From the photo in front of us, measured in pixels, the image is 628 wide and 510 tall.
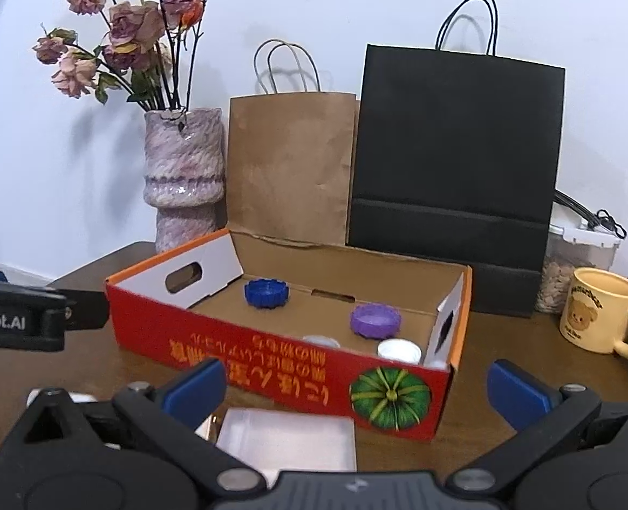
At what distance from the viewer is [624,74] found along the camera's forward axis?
1.418ft

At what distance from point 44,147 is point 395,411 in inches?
38.99

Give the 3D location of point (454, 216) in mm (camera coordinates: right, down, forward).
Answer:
(172, -49, 474)

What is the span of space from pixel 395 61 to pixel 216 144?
298 mm

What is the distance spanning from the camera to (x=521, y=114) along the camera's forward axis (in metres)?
0.414

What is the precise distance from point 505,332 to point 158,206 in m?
0.517

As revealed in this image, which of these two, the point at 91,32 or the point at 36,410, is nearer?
the point at 36,410

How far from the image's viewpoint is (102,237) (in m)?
0.817

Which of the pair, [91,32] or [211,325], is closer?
[211,325]

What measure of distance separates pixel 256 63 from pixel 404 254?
394 millimetres

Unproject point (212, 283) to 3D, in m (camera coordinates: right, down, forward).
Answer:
(-0.133, 0.036, 0.512)

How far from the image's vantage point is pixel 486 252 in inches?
18.56

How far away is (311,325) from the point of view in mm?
452

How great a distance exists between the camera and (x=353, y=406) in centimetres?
28.3

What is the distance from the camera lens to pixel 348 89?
577mm

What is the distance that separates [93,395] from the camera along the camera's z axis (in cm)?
30.5

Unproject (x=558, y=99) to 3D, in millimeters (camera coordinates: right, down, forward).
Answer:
(288, -192, 391)

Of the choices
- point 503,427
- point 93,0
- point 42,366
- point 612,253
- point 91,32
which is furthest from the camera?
point 91,32

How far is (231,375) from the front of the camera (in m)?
0.324

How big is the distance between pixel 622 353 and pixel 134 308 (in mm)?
530

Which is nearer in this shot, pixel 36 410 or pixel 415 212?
pixel 36 410

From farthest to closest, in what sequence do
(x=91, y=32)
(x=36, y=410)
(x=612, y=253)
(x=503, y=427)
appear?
(x=91, y=32), (x=612, y=253), (x=503, y=427), (x=36, y=410)

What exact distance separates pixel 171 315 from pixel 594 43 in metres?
0.670
